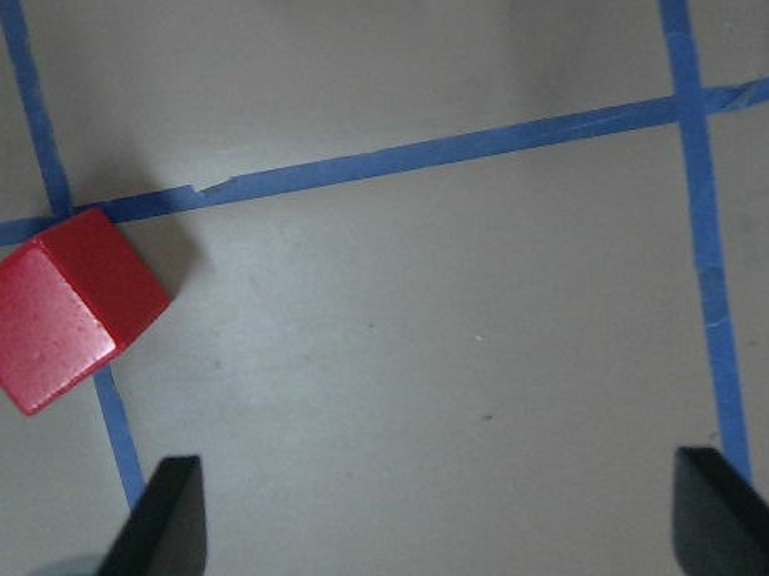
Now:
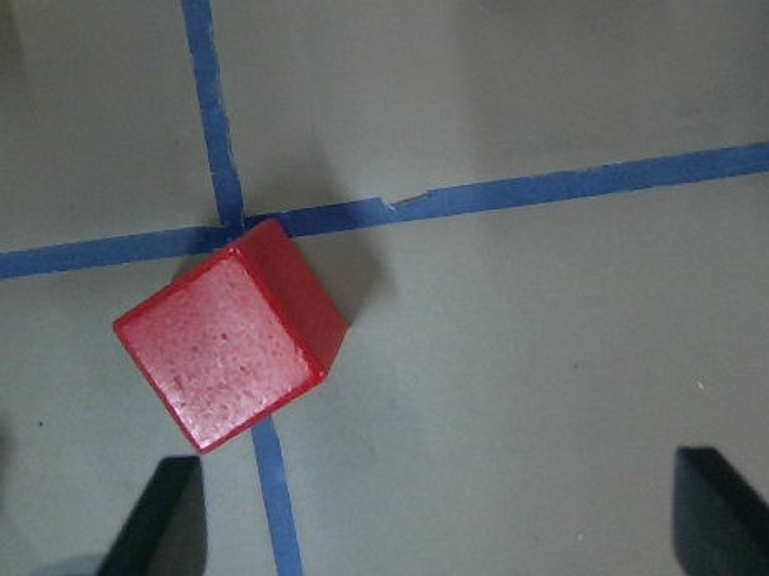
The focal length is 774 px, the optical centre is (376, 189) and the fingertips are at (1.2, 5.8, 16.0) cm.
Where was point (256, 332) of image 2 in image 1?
[63, 311]
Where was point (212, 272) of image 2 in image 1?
[21, 261]
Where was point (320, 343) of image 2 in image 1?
[133, 317]
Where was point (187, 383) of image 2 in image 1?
[10, 358]
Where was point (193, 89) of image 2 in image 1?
[17, 95]
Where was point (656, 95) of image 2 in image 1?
[422, 86]
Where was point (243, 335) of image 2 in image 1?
[52, 314]
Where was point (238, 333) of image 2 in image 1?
[47, 313]
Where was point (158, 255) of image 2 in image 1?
[1, 243]
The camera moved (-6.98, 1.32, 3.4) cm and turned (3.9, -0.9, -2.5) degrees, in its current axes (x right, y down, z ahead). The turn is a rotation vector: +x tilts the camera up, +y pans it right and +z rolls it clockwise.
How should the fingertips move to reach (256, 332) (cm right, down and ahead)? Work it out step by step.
In image 1: (63, 311)
Lens distortion: small
Without the rotation = (63, 311) rotated by (-3.9, 0.9, 2.5) degrees = (67, 351)
Shift in x = 67 - 256 = -189 px
Pixels from centre = 67 - 376 = -309 px
Depth = (focal length * move right - pixels from centre * move ahead) / shift = (774 * (-6.98) - (-309) * 3.4) / (-189) = (-5402.52 - (-1050.6)) / (-189) = -4351.92 / (-189) = 23.0 cm
Right of the camera = (x - centre x) * depth / focal length = (256 - 376) * 23.0 / 774 = -3.6 cm
Down from the camera = (y - centre y) * depth / focal length = (332 - 189) * 23.0 / 774 = 4.2 cm
From the fingertips = (right, down, depth) - fingertips = (-3.6, 4.2, 23.0) - (1.2, 5.8, 16.0) = (-4.8, -1.6, 7.0) cm
Is that point where the fingertips would close? no
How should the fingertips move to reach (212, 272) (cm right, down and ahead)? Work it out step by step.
In image 1: (21, 261)
Lens distortion: small
Without the rotation = (21, 261) rotated by (-3.9, 0.9, 2.5) degrees = (29, 298)
Shift in x = 29 - 212 = -183 px
Pixels from centre = 29 - 376 = -347 px
Depth = (focal length * move right - pixels from centre * move ahead) / shift = (774 * (-6.98) - (-347) * 3.4) / (-183) = (-5402.52 - (-1179.8)) / (-183) = -4222.72 / (-183) = 23.1 cm
Right of the camera = (x - centre x) * depth / focal length = (212 - 376) * 23.1 / 774 = -4.9 cm
Down from the camera = (y - centre y) * depth / focal length = (272 - 189) * 23.1 / 774 = 2.5 cm
From the fingertips = (right, down, depth) - fingertips = (-4.9, 2.5, 23.1) - (1.2, 5.8, 16.0) = (-6.1, -3.3, 7.1) cm
Is that point where the fingertips would close? no
